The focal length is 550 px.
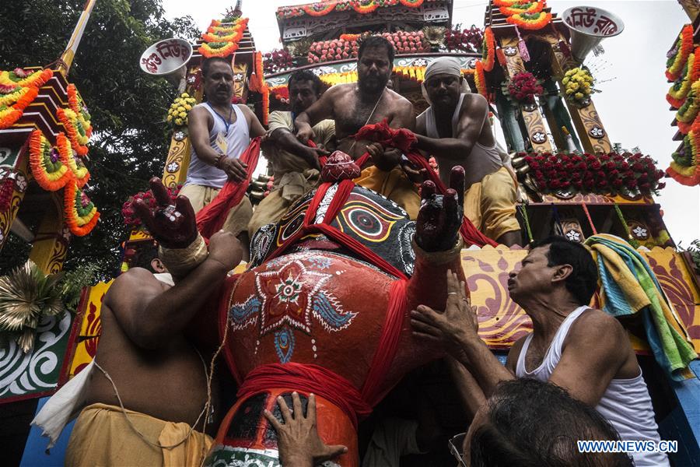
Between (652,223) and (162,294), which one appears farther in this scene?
(652,223)

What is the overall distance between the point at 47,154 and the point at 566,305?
5165 mm

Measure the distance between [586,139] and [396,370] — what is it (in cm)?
570

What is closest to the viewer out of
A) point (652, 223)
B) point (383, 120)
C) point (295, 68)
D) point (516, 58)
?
point (383, 120)

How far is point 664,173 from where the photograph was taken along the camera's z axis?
18.8 ft

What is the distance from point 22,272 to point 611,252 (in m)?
3.93

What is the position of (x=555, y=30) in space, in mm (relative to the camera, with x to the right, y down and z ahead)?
(3259, -3210, 8641)

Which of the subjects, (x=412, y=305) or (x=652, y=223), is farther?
(x=652, y=223)

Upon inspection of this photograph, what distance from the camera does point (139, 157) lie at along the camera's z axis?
518 inches

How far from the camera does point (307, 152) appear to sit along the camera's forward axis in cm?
383

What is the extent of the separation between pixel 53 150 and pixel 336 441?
4984mm

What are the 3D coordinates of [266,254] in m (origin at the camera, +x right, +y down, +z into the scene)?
(-0.46, 0.11, 3.01)

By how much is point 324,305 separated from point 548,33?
7909mm

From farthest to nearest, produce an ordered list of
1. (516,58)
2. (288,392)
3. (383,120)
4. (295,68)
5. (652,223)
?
(295,68)
(516,58)
(652,223)
(383,120)
(288,392)

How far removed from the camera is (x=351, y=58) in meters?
11.6

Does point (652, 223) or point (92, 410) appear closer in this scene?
point (92, 410)

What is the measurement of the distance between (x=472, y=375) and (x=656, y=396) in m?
1.47

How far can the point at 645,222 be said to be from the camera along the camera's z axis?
5699mm

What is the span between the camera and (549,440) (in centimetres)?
108

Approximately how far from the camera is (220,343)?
2.51m

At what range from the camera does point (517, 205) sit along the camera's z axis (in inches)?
203

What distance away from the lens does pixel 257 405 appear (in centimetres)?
209

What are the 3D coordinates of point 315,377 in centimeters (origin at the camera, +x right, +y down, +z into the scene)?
(-14, 57, 216)
